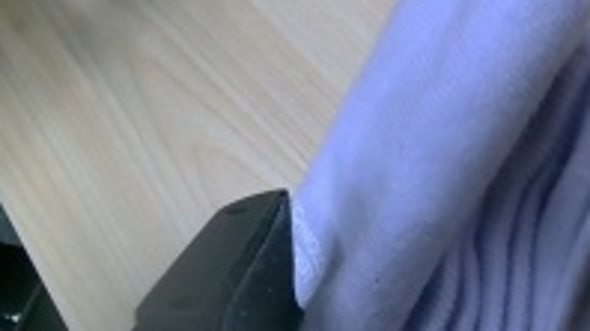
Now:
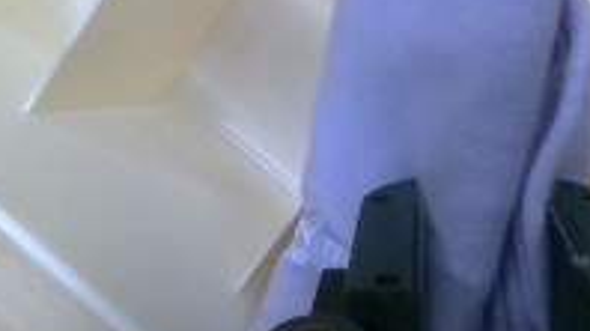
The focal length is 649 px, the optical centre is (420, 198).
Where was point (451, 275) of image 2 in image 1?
moved
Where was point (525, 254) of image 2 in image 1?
moved
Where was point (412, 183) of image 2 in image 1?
moved
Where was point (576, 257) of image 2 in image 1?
on the gripper
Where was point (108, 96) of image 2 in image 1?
out of view
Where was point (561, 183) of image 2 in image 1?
on the gripper
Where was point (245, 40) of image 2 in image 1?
out of view
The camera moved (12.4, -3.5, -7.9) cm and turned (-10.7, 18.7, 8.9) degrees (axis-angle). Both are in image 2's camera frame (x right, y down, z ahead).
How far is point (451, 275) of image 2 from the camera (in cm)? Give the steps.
Match in image 1: it moved, so can't triangulate
Estimated depth ≈ 9.2 cm
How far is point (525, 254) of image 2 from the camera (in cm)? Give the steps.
Match in image 1: it moved, so can't triangulate
Estimated depth ≈ 9.4 cm
